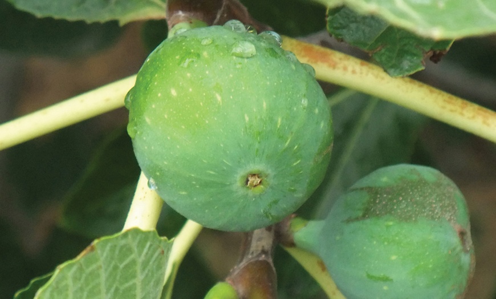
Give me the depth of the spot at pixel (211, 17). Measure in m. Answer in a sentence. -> The spot at pixel (211, 17) is at a depth of 0.203 meters.
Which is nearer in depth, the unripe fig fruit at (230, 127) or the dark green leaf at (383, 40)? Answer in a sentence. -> From the camera's viewpoint, the closer of the unripe fig fruit at (230, 127) and the dark green leaf at (383, 40) is the unripe fig fruit.
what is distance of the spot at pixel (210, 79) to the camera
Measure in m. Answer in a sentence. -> The camera sees the spot at pixel (210, 79) at a depth of 0.170 meters.
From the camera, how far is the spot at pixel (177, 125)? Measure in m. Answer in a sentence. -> From the lens, the spot at pixel (177, 125) is about 0.171 meters away.
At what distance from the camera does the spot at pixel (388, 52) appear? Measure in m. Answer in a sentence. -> The depth of the spot at pixel (388, 52) is 0.200 meters.
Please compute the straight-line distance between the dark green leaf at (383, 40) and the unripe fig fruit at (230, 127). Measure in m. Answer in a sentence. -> The vector from the dark green leaf at (383, 40) to the unripe fig fruit at (230, 127) has a length of 0.051 meters.
